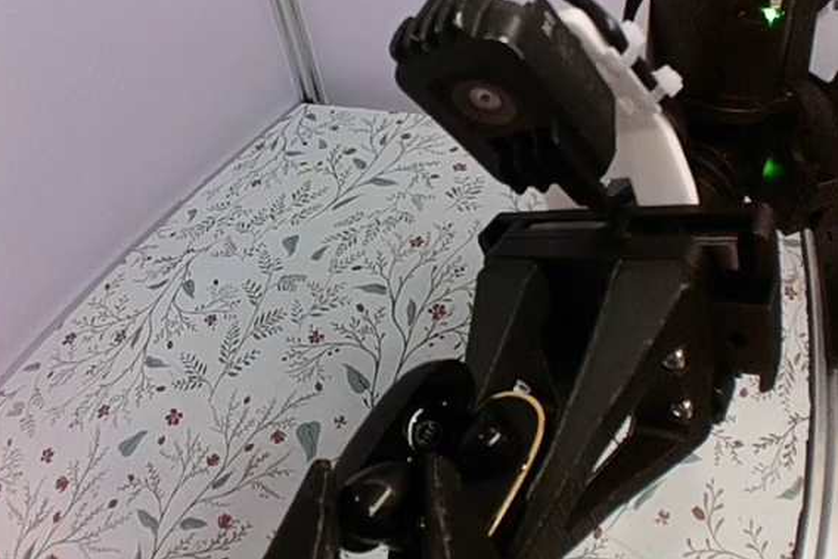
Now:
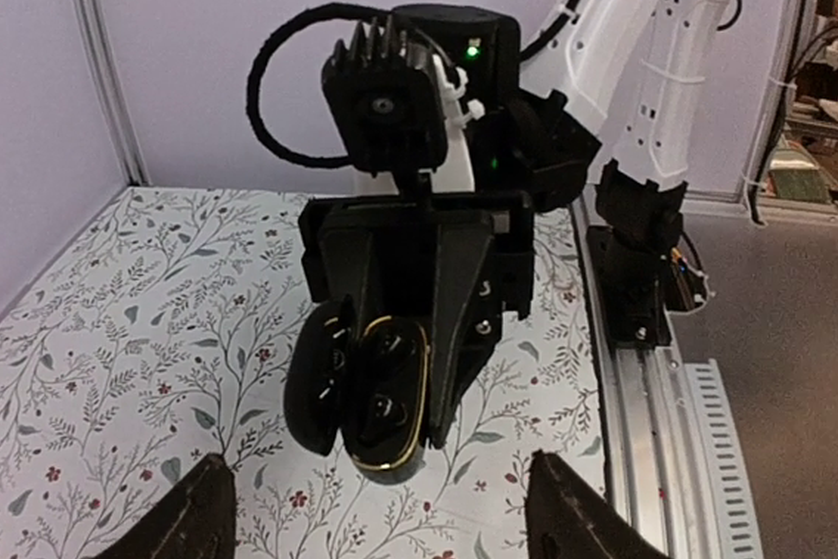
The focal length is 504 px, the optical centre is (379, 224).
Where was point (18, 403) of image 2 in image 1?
[150, 331]
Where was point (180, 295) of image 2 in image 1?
[349, 229]
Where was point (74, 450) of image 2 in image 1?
[202, 394]
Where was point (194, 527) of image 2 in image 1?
on the gripper
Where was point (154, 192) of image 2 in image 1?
[329, 111]
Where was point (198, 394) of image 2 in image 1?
[354, 349]
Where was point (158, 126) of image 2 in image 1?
[338, 40]
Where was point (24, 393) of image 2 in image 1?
[158, 320]
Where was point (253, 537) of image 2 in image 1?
hidden
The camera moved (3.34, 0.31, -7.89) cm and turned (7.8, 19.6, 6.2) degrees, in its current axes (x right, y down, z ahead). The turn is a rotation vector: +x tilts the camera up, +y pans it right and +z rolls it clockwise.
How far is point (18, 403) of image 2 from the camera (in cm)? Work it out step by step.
Same point in image 1: (150, 331)
Lens distortion: too large to triangulate
Estimated depth ~ 42.1 cm
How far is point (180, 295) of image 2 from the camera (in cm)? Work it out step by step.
Same point in image 1: (349, 229)
Lens distortion: too large to triangulate
Estimated depth ~ 55.7 cm
